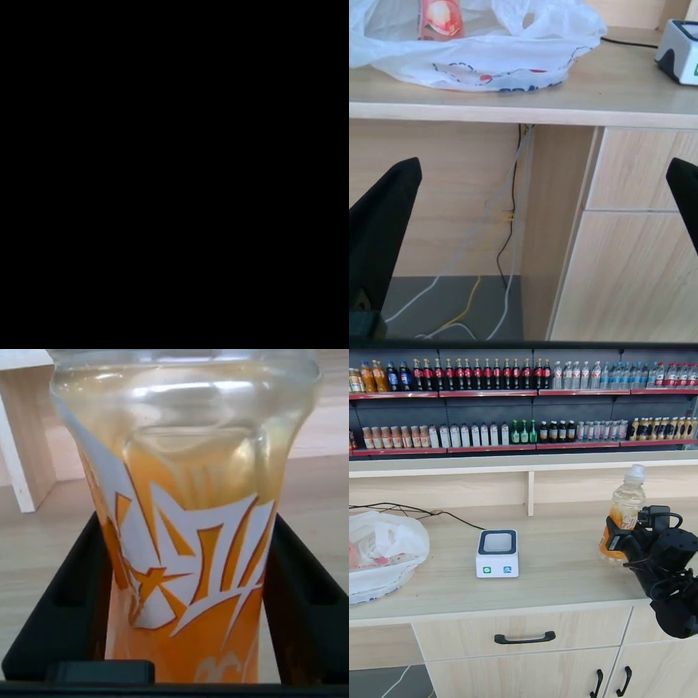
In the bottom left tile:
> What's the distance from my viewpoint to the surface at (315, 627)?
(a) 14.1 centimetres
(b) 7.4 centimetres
b
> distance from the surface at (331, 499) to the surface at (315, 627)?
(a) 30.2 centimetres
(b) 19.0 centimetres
a
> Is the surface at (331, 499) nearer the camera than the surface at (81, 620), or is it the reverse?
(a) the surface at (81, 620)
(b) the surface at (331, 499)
a
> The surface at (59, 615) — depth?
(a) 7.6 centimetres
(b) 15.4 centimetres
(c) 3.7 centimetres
a
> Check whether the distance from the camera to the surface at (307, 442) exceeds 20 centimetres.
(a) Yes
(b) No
a
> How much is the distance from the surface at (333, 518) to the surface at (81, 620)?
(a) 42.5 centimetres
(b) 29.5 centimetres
b
